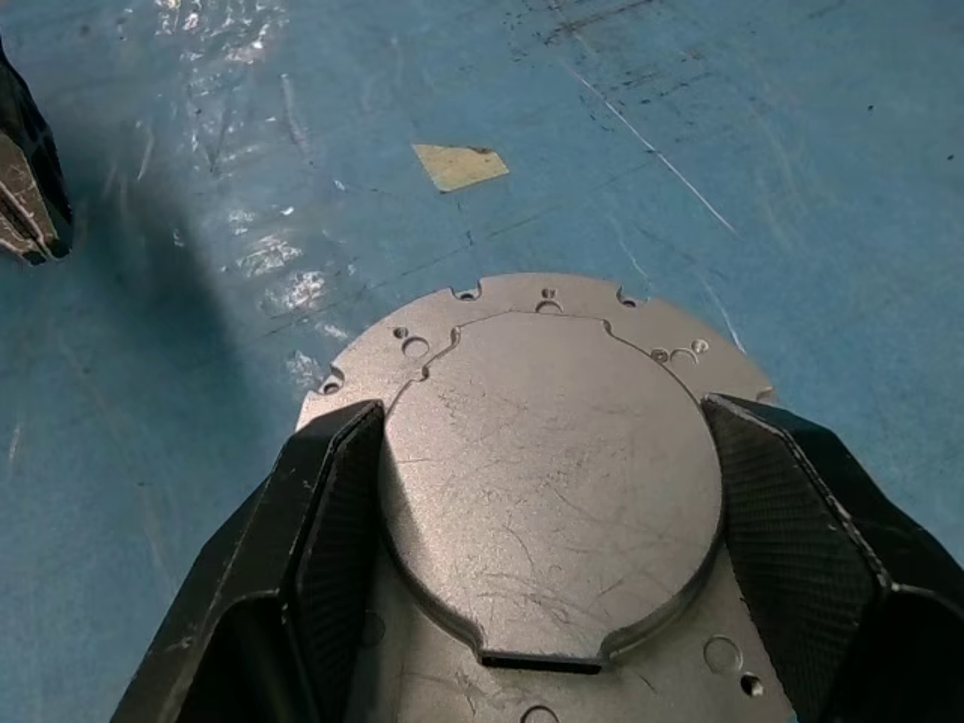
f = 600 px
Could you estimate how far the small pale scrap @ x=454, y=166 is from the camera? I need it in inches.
Depth: 8 inches.
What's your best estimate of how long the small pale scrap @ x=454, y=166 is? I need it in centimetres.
3 centimetres.
